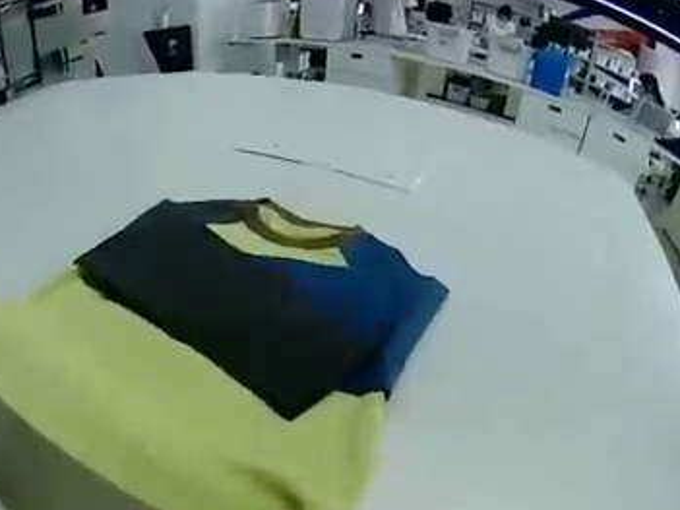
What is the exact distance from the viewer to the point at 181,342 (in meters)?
0.301

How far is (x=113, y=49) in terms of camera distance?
1.928 m

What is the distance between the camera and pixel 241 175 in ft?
1.860

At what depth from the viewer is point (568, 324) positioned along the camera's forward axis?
1.221ft

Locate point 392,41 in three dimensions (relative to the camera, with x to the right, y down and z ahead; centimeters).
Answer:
(38.4, -150.5, 256.5)

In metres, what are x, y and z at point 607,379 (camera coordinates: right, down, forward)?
(0.258, 0.102, 0.316)

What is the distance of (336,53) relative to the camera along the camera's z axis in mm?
2304

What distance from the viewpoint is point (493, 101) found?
4367 millimetres

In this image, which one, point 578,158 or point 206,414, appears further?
point 578,158

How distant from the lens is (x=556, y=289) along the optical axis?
418 millimetres

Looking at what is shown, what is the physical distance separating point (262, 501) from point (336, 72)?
2.567 metres

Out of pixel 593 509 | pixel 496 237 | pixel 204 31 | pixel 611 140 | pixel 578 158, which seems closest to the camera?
pixel 593 509

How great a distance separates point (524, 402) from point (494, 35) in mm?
2385

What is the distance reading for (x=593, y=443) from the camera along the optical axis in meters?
0.257

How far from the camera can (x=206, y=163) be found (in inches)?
23.53

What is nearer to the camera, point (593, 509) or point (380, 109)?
point (593, 509)

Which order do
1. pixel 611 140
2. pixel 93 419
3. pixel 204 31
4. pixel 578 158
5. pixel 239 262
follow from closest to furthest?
pixel 93 419 → pixel 239 262 → pixel 578 158 → pixel 611 140 → pixel 204 31

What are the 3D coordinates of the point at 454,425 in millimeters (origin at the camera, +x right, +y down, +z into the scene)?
(84, 118, 265)

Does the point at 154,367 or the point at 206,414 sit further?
the point at 154,367

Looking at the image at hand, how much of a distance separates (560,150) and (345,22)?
189.1 cm

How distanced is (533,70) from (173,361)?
2.473 m

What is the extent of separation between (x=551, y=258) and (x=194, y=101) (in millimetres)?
867

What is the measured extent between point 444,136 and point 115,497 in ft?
2.695
